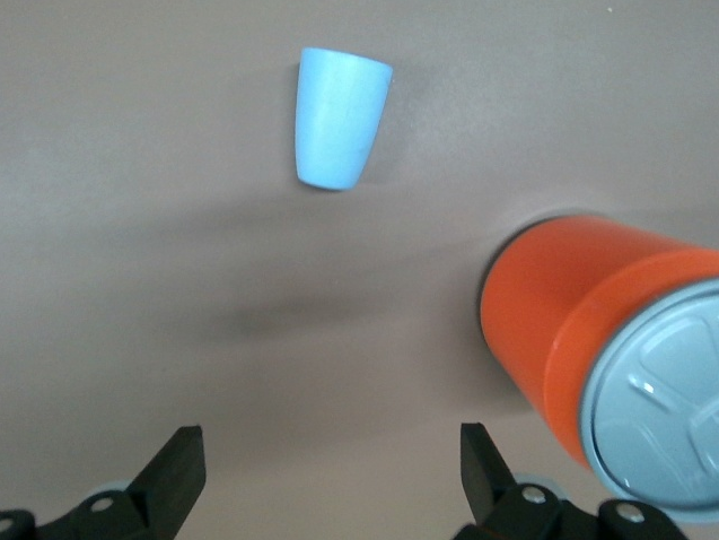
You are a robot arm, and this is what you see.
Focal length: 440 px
shallower of the spot at pixel (x=304, y=159) and the spot at pixel (x=10, y=296): spot at pixel (x=304, y=159)
shallower of the cup at (x=340, y=118) and the spot at pixel (x=218, y=321): cup at (x=340, y=118)
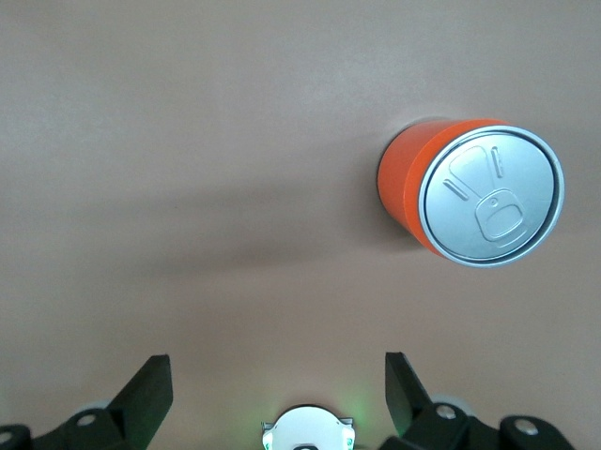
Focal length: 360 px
shallower of the spot at pixel (x=71, y=422) and the spot at pixel (x=421, y=212): spot at pixel (x=71, y=422)
shallower of the spot at pixel (x=465, y=393) and the orange-red can at (x=470, y=191): orange-red can at (x=470, y=191)
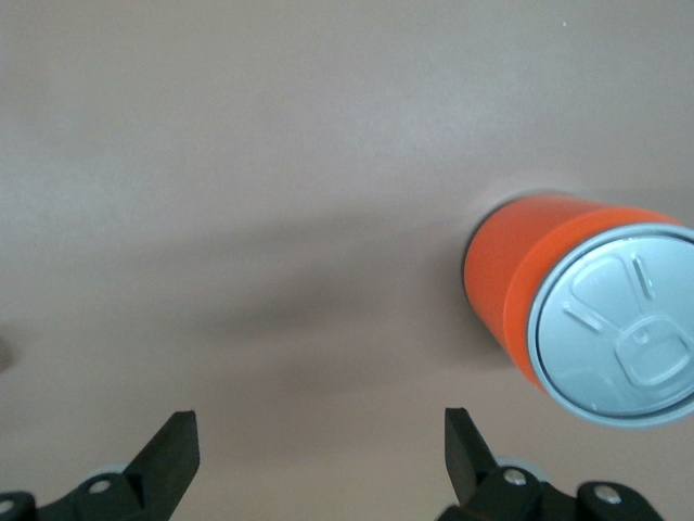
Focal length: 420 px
shallower of the can at (x=586, y=320) and the spot at pixel (x=140, y=320): can at (x=586, y=320)
shallower of the spot at pixel (x=209, y=500) and the spot at pixel (x=232, y=177): spot at pixel (x=232, y=177)
